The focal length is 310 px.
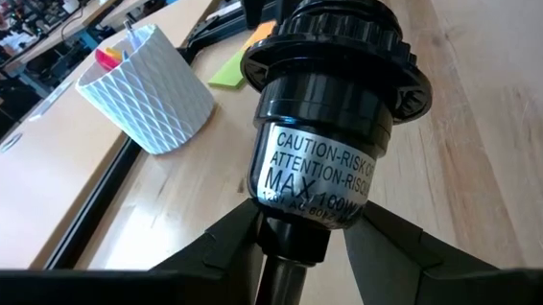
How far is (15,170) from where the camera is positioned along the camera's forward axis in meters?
0.756

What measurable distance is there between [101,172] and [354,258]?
21.57 inches

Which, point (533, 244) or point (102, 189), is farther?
point (102, 189)

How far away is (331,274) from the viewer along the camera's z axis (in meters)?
0.202

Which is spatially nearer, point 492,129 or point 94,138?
point 492,129

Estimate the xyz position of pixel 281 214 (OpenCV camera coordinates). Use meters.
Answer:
(0.003, 0.016, 0.078)

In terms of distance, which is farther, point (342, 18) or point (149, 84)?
point (149, 84)

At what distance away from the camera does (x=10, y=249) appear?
0.482 m

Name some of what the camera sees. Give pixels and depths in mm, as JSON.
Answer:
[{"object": "black socket", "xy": [335, 74], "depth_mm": 77}]

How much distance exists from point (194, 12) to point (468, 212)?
94.1 centimetres

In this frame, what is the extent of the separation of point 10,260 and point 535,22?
27.29 inches

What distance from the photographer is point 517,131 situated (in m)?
0.204

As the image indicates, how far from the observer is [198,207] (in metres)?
0.309

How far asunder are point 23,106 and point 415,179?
3.982 m

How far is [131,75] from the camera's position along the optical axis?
332 mm

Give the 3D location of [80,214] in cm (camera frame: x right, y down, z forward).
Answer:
(-23.6, 7.6, 38.6)

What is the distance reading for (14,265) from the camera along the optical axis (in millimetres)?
443

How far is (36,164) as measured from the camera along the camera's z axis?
705 millimetres
